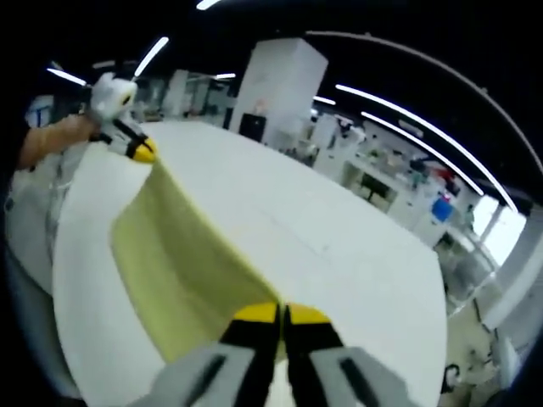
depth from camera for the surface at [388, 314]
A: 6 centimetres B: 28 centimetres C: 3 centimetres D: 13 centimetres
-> B
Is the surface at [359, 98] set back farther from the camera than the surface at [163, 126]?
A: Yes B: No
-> A
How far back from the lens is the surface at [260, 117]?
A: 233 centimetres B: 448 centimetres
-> A
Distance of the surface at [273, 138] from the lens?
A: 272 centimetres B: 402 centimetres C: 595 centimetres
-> A
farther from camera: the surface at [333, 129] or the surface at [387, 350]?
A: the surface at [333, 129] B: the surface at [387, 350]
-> A
